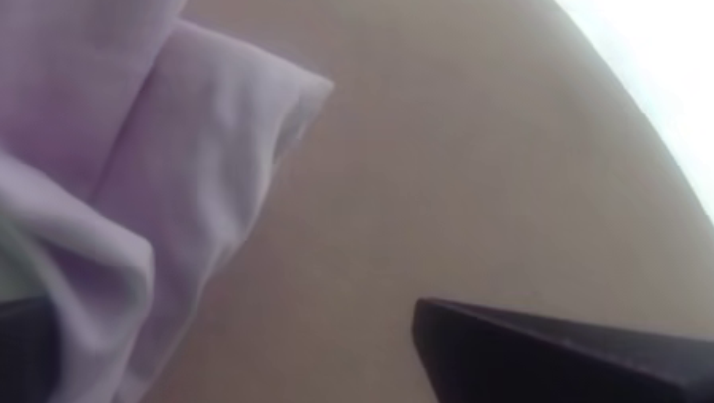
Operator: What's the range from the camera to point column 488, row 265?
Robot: 204 mm.
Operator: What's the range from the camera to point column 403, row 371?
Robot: 185 mm.
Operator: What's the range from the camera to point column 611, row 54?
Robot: 389 mm.
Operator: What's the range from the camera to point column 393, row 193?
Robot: 195 mm.
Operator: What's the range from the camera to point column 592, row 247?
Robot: 223 mm.
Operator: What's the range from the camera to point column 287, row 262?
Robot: 178 mm.
